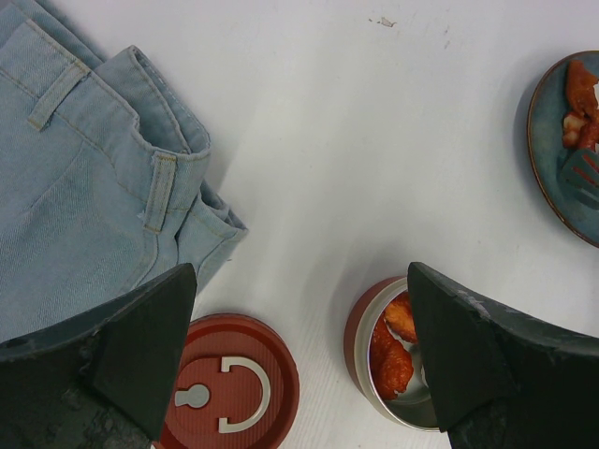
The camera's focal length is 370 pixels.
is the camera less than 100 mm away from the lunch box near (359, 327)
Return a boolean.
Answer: false
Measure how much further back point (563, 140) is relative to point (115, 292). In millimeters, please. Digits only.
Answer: 115
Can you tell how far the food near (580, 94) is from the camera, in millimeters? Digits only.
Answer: 361
